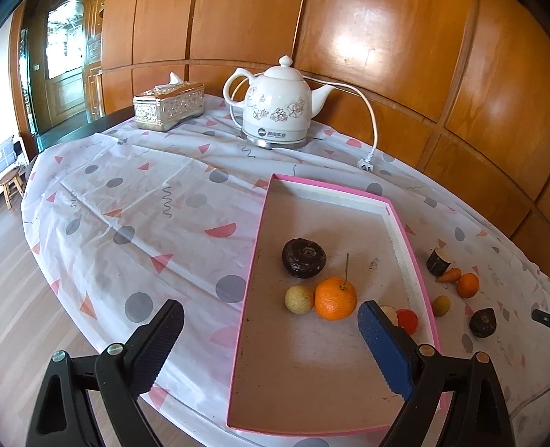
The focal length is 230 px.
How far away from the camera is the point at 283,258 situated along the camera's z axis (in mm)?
227

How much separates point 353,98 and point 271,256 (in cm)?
44.7

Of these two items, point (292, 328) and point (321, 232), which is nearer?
point (292, 328)

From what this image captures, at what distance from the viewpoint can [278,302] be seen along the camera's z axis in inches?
8.03

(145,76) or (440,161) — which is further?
(145,76)

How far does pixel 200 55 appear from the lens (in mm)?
550

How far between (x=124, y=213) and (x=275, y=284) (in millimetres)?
224

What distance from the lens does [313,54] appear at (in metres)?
0.438

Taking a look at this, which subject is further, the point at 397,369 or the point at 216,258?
the point at 216,258

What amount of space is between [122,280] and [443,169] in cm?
66.0

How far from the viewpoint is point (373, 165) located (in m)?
0.486

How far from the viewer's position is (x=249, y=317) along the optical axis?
0.616 feet

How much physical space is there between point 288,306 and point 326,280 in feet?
0.135

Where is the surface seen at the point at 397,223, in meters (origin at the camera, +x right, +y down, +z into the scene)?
(0.172, -0.002, 0.286)

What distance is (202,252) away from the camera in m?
0.235

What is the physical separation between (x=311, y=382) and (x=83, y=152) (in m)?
0.617

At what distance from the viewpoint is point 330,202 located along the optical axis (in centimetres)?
33.3

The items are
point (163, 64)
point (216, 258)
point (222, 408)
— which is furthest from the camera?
point (163, 64)

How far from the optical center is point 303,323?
7.54 inches

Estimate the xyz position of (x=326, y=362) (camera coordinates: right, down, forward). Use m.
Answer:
(0.045, 0.119, 0.166)

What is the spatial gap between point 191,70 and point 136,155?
44.4 centimetres

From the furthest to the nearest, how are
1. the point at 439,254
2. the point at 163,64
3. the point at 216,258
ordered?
1. the point at 163,64
2. the point at 439,254
3. the point at 216,258

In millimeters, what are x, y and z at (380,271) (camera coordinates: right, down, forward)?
(130, 57, 251)
